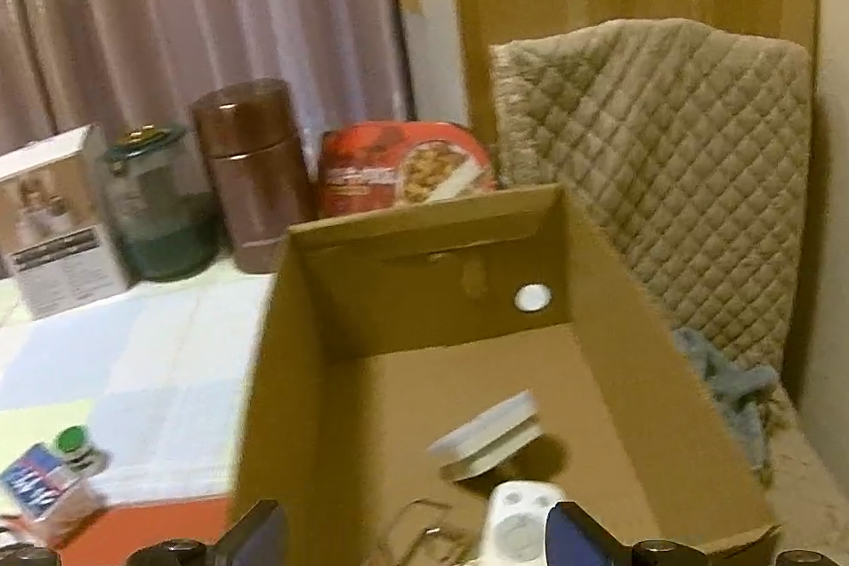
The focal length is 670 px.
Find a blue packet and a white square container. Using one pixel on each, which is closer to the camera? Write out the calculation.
Blue packet: at (39, 479), depth: about 44.8 cm
White square container: at (490, 442), depth: about 39.8 cm
Compare the depths: 39.8 < 44.8
Closer: white square container
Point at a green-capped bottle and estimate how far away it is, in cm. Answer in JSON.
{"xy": [73, 442], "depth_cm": 47.9}
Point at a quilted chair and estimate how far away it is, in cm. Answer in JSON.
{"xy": [668, 141], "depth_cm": 72.9}
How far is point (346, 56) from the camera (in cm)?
150.2
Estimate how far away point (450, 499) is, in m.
0.42
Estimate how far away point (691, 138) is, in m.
0.73
